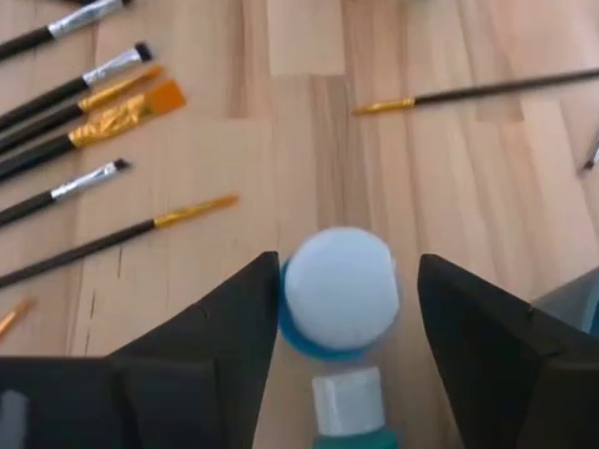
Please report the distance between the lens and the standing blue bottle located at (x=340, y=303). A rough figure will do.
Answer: About 4in
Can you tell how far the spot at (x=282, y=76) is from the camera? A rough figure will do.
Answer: About 9in
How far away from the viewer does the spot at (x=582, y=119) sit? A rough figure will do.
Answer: About 8in
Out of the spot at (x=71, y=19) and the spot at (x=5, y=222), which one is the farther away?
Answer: The spot at (x=71, y=19)
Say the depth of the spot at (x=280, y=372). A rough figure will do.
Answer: About 7in
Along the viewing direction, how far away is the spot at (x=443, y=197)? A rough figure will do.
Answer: About 8in
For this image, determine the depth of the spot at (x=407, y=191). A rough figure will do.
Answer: About 8in
